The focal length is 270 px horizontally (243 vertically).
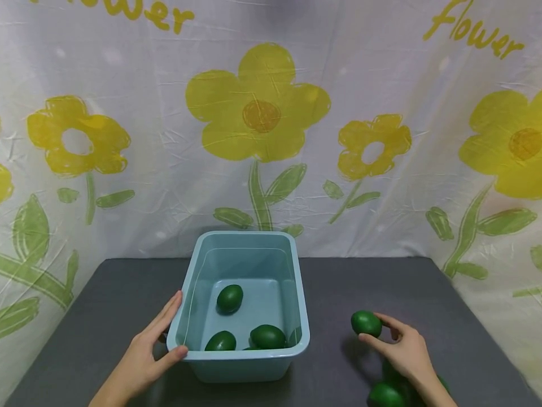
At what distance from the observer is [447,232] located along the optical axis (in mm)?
753

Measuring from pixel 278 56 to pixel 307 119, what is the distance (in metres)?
0.139

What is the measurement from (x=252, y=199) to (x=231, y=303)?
0.919ft

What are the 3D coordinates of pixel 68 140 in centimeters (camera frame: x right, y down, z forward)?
(-39.4, -13.6, 54.4)

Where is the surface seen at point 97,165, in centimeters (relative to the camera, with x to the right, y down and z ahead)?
(-36.6, -9.0, 58.8)

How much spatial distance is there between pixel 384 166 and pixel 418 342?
415 mm

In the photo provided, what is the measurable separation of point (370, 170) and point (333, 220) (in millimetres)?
185

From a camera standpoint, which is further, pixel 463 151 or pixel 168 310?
pixel 463 151

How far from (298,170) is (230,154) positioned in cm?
16.6

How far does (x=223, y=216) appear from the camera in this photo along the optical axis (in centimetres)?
71.9

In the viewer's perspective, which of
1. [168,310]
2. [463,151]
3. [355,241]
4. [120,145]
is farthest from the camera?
[355,241]

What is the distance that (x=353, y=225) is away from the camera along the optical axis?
768 millimetres

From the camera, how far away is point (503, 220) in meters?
0.610

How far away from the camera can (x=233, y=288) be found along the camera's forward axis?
670 millimetres

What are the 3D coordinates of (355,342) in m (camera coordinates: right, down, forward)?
(0.185, 0.337, 0.587)

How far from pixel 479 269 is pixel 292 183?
528 millimetres

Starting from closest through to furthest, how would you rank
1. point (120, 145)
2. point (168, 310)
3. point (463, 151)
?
point (168, 310)
point (120, 145)
point (463, 151)

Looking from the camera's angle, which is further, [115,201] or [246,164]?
[115,201]

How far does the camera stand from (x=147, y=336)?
43.7 centimetres

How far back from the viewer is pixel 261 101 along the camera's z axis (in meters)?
0.517

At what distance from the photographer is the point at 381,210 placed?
74.2 cm

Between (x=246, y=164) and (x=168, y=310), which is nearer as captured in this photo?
(x=168, y=310)

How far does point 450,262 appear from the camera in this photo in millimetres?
769
